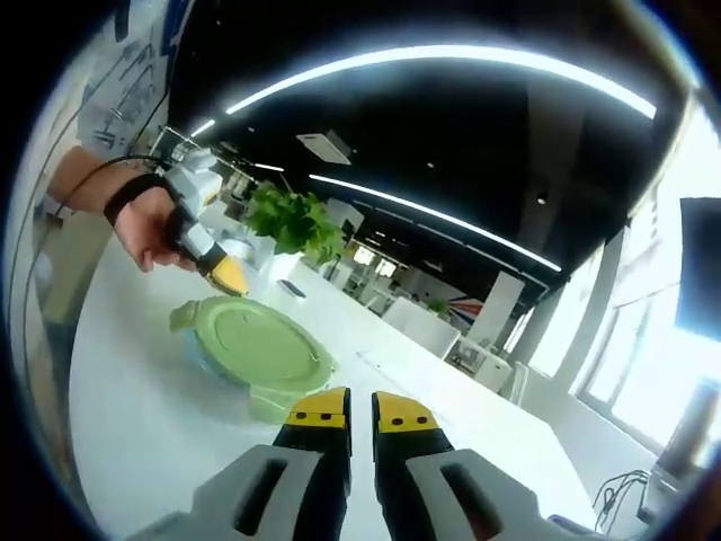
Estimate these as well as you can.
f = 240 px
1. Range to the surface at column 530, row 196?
approximately 2.34 meters
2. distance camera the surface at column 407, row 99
approximately 2.05 meters
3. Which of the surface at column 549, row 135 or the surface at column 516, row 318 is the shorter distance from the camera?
the surface at column 549, row 135
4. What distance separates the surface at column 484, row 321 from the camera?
approximately 4.85 meters
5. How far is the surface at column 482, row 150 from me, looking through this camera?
approximately 2.19 meters
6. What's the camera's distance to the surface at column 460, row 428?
approximately 0.41 meters
